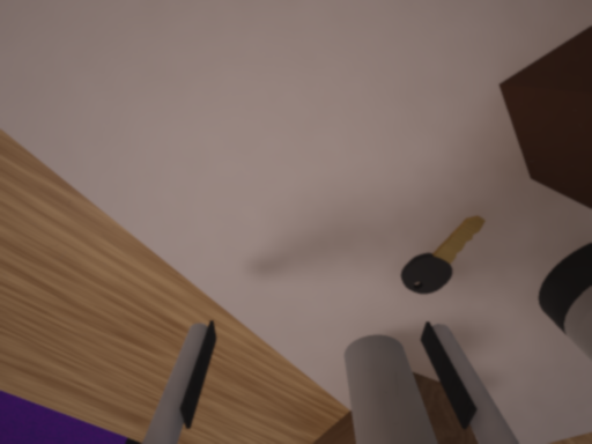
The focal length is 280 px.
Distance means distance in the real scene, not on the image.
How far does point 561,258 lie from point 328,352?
0.378 feet

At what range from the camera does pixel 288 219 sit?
112 millimetres

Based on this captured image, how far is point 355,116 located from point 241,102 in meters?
0.038

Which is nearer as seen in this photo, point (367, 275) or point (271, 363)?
point (367, 275)

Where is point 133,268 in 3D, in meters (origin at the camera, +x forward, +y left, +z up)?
(0.127, 0.074, -0.021)

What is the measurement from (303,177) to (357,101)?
3.1 cm

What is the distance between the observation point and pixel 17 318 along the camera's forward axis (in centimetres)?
14.5

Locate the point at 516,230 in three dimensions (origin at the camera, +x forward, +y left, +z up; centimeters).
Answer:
(11.2, -8.9, -0.4)

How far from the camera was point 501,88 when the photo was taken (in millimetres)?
86

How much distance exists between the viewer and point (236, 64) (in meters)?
0.086

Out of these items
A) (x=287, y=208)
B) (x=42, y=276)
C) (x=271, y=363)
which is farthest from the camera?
(x=271, y=363)

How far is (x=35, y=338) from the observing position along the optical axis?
0.152 m

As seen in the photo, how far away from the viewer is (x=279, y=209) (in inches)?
4.33

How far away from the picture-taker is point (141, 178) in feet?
0.344

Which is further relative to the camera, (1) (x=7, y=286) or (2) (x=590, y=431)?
(2) (x=590, y=431)

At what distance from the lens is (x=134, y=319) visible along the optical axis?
0.143 meters

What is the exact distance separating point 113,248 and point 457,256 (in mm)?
148
